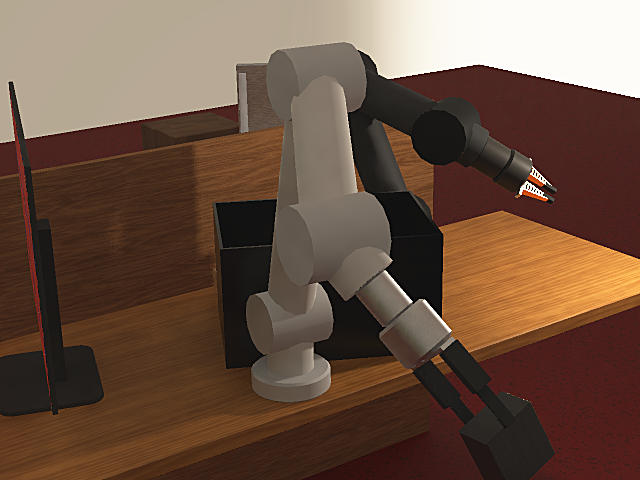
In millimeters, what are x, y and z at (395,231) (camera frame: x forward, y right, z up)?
(2149, 146, 16)

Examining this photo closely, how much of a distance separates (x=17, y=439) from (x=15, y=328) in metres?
0.68

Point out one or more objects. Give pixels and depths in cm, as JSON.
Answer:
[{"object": "block", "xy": [508, 444], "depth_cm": 131.4}]

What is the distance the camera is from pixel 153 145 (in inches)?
182.61

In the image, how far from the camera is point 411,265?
1899 mm

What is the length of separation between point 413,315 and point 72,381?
0.77 metres

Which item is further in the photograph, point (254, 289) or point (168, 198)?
point (168, 198)

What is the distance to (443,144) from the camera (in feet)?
6.81

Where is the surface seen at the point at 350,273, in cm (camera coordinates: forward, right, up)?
(134.0, 3.7, -4.0)

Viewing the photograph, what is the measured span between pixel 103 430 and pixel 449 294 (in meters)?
0.79

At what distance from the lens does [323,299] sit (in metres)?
1.79

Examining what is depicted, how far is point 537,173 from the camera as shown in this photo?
217.1cm

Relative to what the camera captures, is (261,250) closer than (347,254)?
No

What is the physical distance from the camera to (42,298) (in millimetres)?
1525

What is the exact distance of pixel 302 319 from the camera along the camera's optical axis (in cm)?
176.8

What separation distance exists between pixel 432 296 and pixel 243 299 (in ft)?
1.08

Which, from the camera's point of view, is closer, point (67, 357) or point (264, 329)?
point (264, 329)

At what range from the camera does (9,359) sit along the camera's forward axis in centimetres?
194.5
